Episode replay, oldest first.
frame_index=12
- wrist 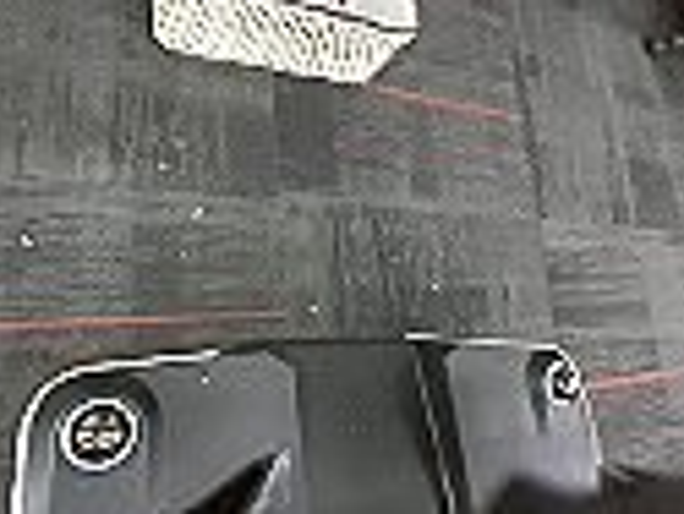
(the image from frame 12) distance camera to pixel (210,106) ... 813 millimetres
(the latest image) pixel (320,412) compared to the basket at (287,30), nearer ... pixel (320,412)
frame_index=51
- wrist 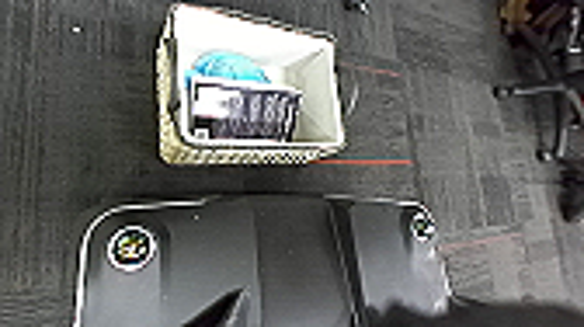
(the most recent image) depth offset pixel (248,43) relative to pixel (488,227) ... -501 millimetres
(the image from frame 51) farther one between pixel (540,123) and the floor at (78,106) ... pixel (540,123)
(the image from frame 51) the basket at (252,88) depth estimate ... 679 millimetres
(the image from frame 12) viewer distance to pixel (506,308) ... 1023 millimetres
